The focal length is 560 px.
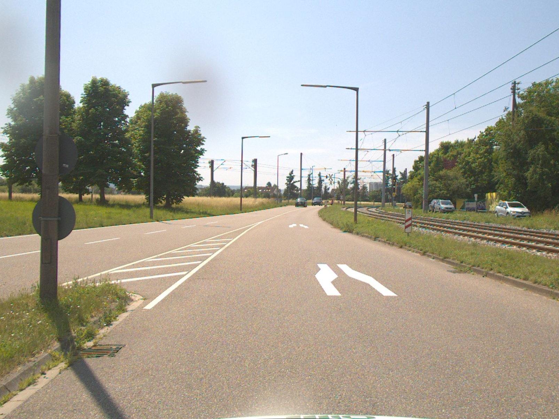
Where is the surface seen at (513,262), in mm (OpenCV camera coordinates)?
(5513, 1184, 13124)

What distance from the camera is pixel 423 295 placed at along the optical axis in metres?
9.72

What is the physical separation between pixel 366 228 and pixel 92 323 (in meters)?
25.3

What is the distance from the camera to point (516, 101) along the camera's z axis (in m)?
50.8

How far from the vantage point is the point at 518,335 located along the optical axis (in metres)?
6.77

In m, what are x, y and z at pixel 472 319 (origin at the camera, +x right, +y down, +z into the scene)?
(2.68, 1.46, 7.75)

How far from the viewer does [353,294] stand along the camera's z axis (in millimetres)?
9798

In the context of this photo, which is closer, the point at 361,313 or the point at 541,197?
the point at 361,313

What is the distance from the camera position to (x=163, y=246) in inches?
759

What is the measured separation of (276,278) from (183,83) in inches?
1111

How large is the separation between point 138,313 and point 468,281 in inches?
275

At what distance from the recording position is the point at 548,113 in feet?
169

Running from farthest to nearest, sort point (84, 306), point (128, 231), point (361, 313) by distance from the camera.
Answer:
1. point (128, 231)
2. point (361, 313)
3. point (84, 306)

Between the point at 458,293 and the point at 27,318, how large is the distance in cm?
693

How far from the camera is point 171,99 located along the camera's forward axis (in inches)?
2128

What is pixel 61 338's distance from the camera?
6114 millimetres

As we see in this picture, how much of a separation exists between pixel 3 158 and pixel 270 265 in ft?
145

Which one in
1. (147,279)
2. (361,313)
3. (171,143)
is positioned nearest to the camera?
(361,313)

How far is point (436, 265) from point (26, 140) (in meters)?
45.3

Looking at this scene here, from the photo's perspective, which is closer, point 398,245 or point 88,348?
point 88,348

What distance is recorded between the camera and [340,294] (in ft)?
32.5

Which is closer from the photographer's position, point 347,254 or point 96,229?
point 347,254

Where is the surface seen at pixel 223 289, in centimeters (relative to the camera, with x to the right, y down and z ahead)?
(-101, 137, 1018)
